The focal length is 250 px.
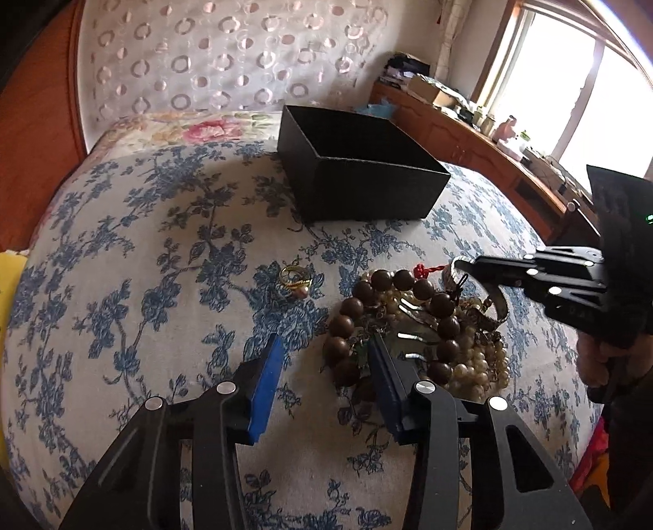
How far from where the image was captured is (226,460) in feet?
0.148

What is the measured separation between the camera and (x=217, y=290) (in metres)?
0.140

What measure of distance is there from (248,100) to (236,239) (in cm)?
201.0

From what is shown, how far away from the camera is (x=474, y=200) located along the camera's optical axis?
308 millimetres

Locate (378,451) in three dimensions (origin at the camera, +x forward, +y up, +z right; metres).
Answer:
(0.105, -0.089, 0.027)

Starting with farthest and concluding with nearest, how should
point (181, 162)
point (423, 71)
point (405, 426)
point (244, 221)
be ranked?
point (423, 71) → point (181, 162) → point (244, 221) → point (405, 426)

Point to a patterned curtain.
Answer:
[229,61]

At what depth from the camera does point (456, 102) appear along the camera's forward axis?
4.224 feet

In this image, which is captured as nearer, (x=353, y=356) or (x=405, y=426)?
(x=405, y=426)

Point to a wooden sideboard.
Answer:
(482, 142)

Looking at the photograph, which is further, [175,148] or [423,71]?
[423,71]

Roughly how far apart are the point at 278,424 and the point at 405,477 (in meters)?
0.074

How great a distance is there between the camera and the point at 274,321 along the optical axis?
138mm

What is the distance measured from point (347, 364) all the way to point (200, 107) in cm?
210.6

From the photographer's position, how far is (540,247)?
30.2 centimetres

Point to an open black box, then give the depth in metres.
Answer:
(359,179), 0.169 metres

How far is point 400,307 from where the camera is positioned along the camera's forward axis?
135 millimetres

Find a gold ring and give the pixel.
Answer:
(294, 279)

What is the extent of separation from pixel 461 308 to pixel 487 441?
0.107 m

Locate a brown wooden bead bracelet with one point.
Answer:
(350,318)

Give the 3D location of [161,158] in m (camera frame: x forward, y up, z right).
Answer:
(0.211, 0.132, -0.183)

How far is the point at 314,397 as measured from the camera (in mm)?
117
